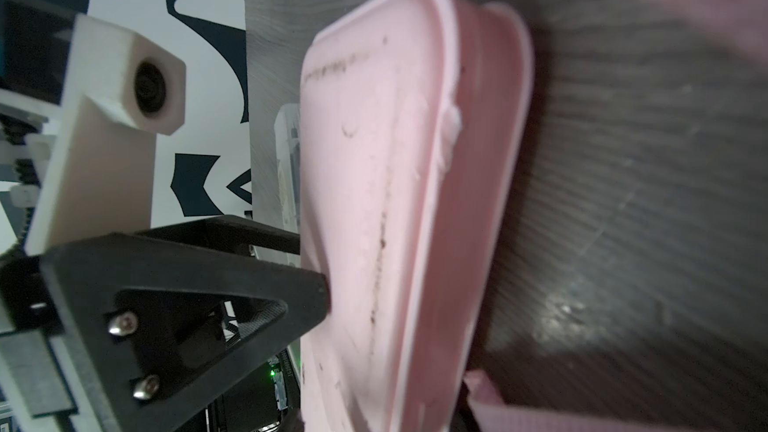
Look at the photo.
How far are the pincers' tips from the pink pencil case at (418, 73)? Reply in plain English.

Straight-line range from the fingertips to the pink pencil case at (418, 73): 91 mm.

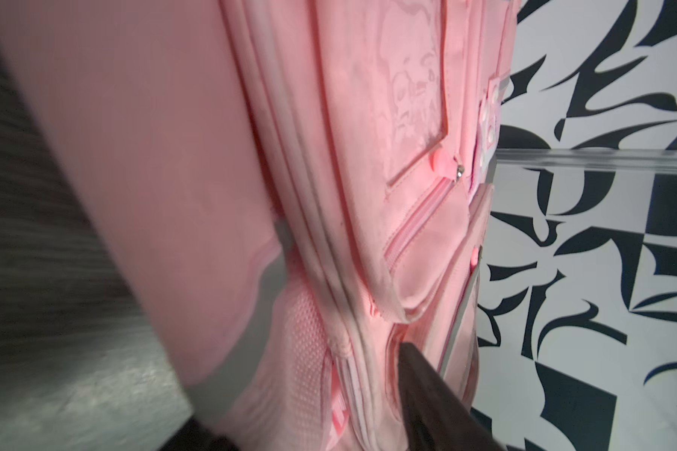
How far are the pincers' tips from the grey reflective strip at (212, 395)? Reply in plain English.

Straight-line range from the fingertips to the grey reflective strip at (212, 395): 45 mm.

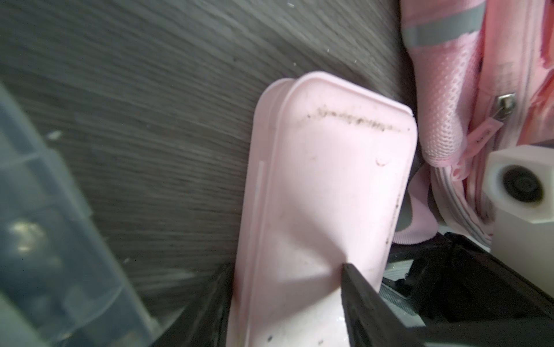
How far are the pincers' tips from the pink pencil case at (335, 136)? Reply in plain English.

Straight-line range from the fingertips to the pink pencil case at (335, 136): 68 mm.

